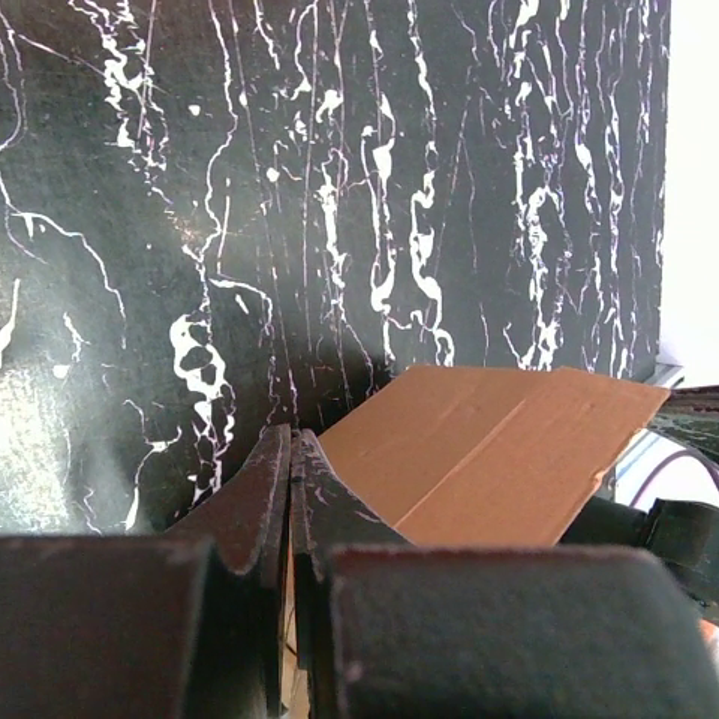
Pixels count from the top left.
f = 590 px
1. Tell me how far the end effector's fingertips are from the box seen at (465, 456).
13.0 centimetres
